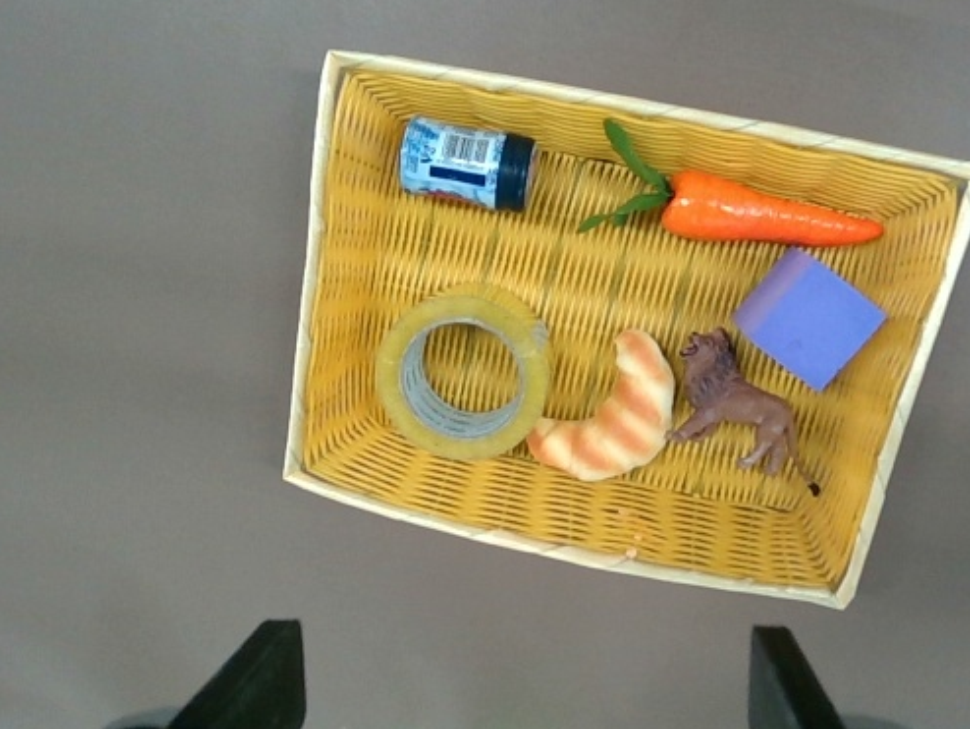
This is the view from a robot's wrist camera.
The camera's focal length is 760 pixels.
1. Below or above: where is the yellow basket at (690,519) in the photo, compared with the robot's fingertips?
above
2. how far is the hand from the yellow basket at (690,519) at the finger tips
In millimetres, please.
about 379 mm
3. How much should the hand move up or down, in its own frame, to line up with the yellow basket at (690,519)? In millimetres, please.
down by 89 mm
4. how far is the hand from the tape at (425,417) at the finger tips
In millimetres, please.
about 355 mm
